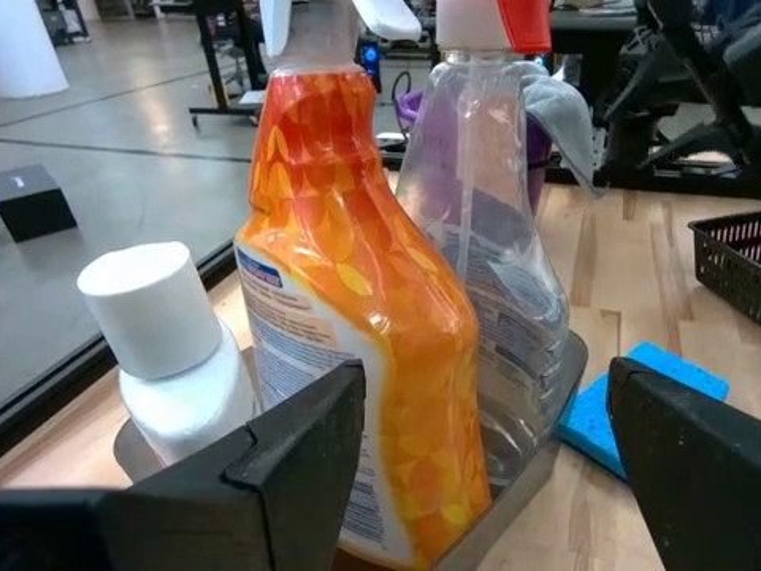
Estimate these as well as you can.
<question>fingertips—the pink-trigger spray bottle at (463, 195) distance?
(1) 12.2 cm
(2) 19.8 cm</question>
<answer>1</answer>
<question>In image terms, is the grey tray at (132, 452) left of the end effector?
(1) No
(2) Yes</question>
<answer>2</answer>
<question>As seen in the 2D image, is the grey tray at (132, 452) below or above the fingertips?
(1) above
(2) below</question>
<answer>2</answer>
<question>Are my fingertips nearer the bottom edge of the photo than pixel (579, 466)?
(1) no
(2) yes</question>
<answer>1</answer>
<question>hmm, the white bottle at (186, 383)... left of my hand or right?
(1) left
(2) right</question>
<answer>1</answer>
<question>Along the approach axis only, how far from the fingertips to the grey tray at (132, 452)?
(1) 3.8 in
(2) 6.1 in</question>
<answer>1</answer>
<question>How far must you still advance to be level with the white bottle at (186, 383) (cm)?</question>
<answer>2.3 cm.</answer>
